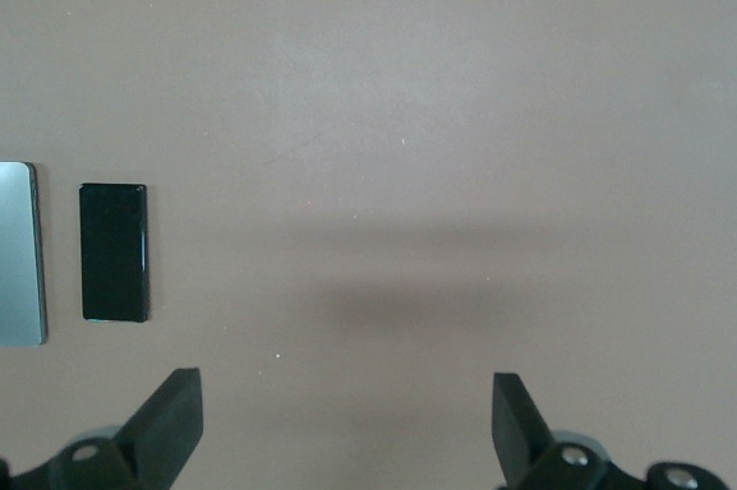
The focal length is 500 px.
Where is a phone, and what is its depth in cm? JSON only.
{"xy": [114, 208], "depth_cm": 54.5}
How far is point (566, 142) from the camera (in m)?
0.539
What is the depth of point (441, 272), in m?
0.557
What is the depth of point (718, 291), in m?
0.555
